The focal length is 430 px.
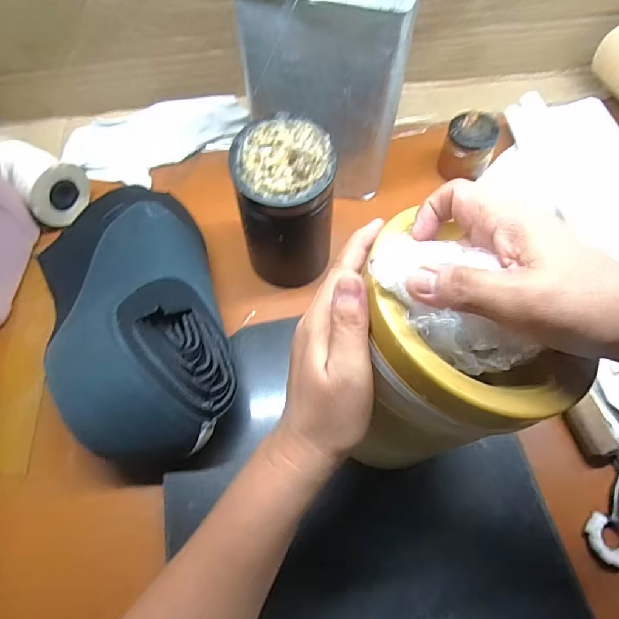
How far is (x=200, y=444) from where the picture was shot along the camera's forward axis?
0.346 metres

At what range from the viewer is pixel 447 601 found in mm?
330

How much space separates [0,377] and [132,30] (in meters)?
0.398

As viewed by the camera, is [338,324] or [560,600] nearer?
[338,324]

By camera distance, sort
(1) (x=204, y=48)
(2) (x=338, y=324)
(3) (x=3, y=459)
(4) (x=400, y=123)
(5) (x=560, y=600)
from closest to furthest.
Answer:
1. (2) (x=338, y=324)
2. (5) (x=560, y=600)
3. (3) (x=3, y=459)
4. (1) (x=204, y=48)
5. (4) (x=400, y=123)

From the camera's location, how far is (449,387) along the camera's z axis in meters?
0.212

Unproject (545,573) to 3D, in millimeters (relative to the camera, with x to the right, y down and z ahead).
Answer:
(183, 205, 332)

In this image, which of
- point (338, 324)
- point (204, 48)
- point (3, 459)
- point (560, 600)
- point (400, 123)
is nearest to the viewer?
point (338, 324)

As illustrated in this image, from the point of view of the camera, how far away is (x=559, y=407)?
0.223 m

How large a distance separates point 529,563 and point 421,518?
8.6cm

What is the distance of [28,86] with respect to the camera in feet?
1.673

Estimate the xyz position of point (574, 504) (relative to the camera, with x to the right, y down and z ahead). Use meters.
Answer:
(0.239, 0.176, 0.385)

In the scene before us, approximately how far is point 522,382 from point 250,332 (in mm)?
261

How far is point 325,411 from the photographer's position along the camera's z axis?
231 millimetres

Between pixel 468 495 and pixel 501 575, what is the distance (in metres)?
0.060

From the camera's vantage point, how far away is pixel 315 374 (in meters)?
0.234

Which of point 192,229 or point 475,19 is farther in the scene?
point 475,19

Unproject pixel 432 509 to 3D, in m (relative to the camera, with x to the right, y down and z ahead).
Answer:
(0.103, 0.168, 0.359)

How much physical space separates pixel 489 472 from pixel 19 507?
414mm

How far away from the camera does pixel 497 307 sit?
0.202m

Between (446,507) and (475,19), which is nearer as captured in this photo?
(446,507)

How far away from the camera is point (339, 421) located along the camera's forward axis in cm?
23.2

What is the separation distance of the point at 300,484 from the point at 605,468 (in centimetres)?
31.9
